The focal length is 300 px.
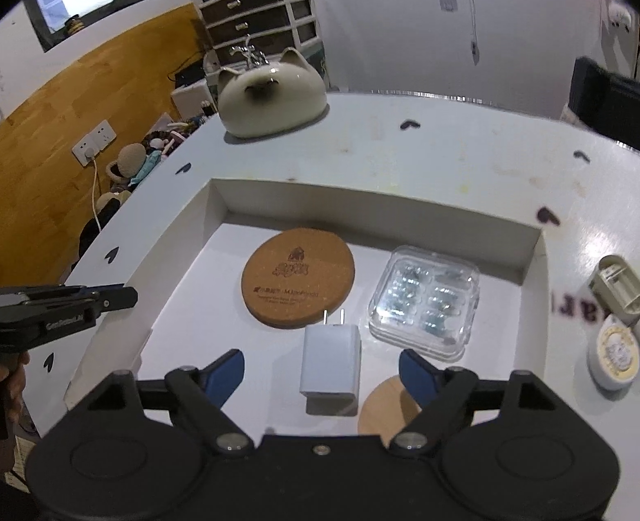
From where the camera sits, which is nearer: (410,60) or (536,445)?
(536,445)

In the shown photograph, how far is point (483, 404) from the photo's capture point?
7.6 cm

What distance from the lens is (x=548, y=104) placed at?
2.318 feet

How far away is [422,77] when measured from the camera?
895 millimetres

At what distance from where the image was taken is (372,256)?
0.831 ft

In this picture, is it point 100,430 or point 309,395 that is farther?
point 309,395

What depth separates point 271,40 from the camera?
78.7 cm

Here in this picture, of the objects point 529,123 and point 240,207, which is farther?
point 529,123

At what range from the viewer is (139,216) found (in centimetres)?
39.8

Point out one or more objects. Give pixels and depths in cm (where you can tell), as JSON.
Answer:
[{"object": "small wooden disc", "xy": [385, 412], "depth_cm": 16.1}, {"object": "cork coaster", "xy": [298, 286], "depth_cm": 24.2}, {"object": "clear plastic case", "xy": [426, 301]}, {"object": "white box", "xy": [534, 256], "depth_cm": 18.6}, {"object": "ceramic cat", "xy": [269, 99], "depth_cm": 39.2}, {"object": "table", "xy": [440, 150], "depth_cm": 33.3}]

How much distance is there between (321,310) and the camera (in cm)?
22.5

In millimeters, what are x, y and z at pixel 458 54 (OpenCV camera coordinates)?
(452, -693, 765)

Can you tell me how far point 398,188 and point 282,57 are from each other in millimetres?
275

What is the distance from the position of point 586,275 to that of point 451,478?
26.6cm

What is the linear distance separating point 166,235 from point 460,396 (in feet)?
0.919

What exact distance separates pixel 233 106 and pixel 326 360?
0.393 meters

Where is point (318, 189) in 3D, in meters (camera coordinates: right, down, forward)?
(-0.001, -0.061, 0.254)

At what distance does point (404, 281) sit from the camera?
0.752ft
